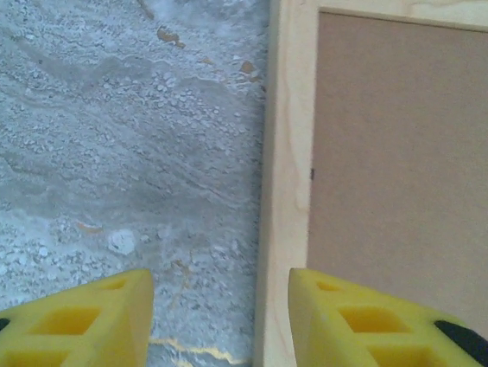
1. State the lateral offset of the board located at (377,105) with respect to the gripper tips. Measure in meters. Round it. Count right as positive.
0.07
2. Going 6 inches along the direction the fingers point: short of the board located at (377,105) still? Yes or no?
no
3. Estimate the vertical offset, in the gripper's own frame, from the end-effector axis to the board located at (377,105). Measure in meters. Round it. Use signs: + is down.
-0.03
